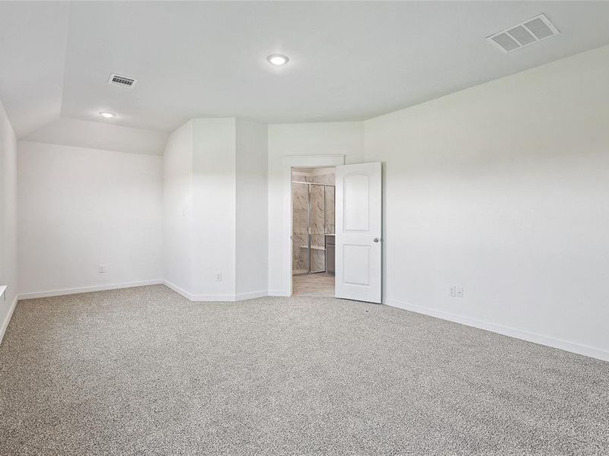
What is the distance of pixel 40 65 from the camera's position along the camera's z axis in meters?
2.87

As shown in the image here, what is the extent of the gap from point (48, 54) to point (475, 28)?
311cm

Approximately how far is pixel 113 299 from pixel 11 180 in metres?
1.88

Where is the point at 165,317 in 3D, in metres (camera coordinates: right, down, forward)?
(-1.57, 1.01, 4.13)

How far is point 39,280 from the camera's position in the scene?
5.14 m

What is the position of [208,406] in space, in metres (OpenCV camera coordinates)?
(-0.58, 1.07, 2.19)

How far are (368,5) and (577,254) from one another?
2608 mm

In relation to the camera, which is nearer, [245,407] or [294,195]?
[245,407]

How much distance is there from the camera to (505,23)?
8.20 feet

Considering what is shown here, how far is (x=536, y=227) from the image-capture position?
3311 millimetres

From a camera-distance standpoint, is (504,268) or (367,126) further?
(367,126)

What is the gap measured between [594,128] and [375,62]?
6.10 ft

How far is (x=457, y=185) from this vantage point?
3938 mm

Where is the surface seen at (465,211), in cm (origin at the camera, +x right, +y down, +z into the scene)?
(171, -17, 387)

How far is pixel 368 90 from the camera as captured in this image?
379cm

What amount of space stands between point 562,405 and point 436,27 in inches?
102

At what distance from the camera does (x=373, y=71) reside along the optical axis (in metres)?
3.31

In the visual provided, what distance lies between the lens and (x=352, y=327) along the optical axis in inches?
147

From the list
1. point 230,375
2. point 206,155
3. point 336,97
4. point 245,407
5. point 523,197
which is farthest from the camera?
point 206,155

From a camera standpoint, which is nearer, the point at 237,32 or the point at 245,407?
the point at 245,407

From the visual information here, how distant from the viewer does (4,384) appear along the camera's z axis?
8.19ft

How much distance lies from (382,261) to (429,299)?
2.58 ft

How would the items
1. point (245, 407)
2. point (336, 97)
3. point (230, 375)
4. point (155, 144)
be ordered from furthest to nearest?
point (155, 144)
point (336, 97)
point (230, 375)
point (245, 407)
